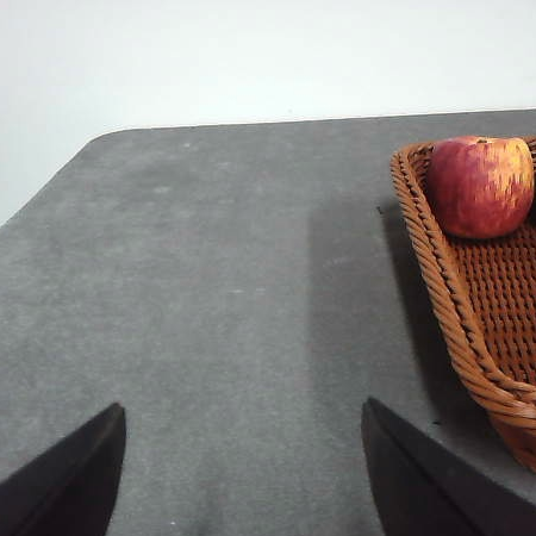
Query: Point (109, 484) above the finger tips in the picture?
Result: No.
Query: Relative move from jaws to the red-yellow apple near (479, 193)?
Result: The TCP reaches the red-yellow apple near (479, 193) after a tool-frame translation of 151 mm right, 4 mm up and 249 mm forward.
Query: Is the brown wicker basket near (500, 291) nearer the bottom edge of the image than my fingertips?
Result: No.
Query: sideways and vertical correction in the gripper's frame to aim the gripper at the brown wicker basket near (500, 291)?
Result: In gripper coordinates, pointing the fingers straight at the brown wicker basket near (500, 291) calls for a shift of 156 mm right and 49 mm down.
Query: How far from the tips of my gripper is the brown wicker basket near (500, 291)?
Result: The brown wicker basket lies roughly 266 mm from the fingertips.
